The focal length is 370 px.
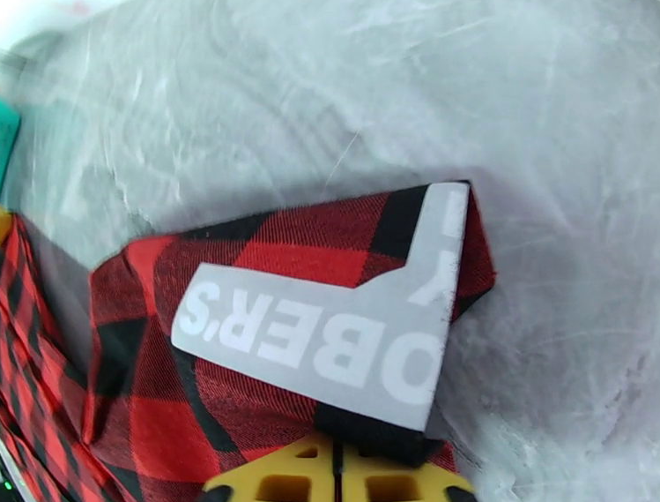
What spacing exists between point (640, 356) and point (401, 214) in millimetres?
91

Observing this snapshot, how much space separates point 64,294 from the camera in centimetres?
21.2

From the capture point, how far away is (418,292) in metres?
0.08

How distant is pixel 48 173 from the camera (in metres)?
0.25

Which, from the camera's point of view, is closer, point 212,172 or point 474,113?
point 474,113

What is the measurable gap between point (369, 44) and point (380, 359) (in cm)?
11.7

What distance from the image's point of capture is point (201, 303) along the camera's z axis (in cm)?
10.1

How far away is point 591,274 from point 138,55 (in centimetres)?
27.8

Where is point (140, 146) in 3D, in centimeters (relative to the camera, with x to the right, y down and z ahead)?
(-10.7, -5.9, 18.2)

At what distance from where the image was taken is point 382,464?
69 mm

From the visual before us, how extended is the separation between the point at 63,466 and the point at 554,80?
1.368 feet

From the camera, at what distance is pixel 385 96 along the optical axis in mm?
124

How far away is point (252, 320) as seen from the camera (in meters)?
0.09

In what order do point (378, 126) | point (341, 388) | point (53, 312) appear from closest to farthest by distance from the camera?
point (341, 388)
point (378, 126)
point (53, 312)

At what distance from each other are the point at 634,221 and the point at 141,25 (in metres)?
0.31

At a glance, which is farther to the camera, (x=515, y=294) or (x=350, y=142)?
(x=350, y=142)

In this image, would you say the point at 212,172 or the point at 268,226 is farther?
the point at 212,172

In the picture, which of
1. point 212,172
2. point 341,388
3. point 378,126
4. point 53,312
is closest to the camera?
point 341,388

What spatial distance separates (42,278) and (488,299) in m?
0.32

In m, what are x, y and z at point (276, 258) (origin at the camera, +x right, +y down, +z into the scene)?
(-0.014, 0.002, 0.099)

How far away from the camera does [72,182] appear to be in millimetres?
221

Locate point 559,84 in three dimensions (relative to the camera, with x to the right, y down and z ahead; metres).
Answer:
(0.078, -0.058, 0.098)

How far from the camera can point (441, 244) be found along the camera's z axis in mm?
86
